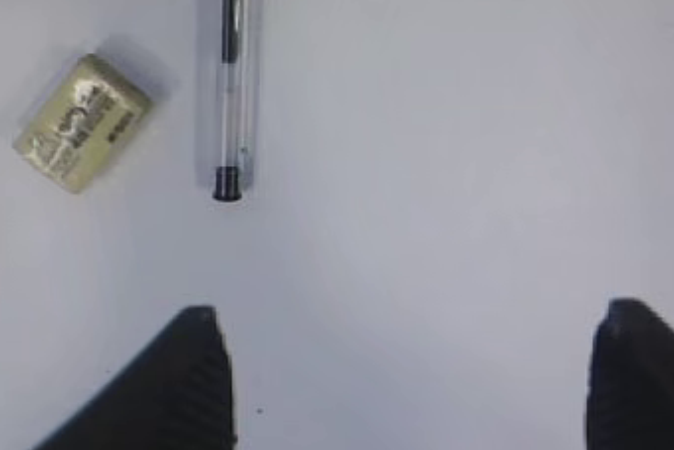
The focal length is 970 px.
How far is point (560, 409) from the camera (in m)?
0.294
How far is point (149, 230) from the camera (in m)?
0.282
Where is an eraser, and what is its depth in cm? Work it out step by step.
Location: (82, 119)
Opposite edges: (42, 171), (124, 74)
Span in pixels = √((124 − 42)² + (171 − 74)²) = 127 px
Actual span ≈ 3.4 cm
Distance from the camera = focal length × actual span / span in pixels = 970 × 3.4 / 127 = 26.0 cm
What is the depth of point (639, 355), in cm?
10.0
